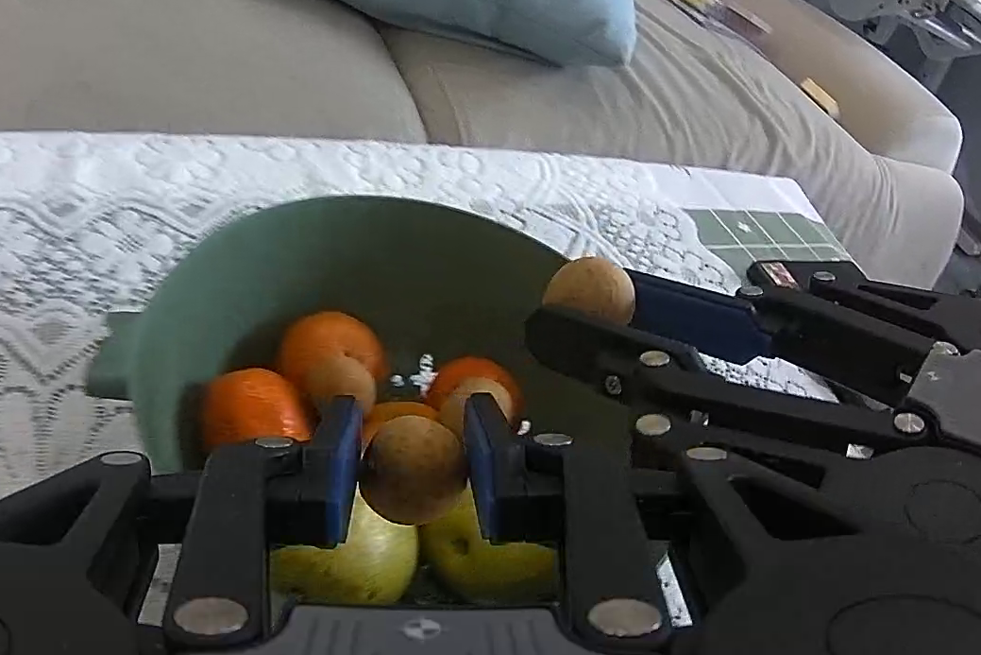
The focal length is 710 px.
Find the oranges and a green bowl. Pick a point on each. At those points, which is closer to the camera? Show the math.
Oranges: pixel (247, 406), depth ≈ 24.1 cm
Green bowl: pixel (416, 235), depth ≈ 30.8 cm
Depths: 24.1 < 30.8
Closer to the camera: oranges
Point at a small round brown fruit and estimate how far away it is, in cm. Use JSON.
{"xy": [416, 468], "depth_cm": 13.6}
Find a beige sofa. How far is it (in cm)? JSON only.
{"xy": [38, 10], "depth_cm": 52.4}
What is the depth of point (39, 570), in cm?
6.1
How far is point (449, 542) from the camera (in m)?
0.227
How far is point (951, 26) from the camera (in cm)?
128.8
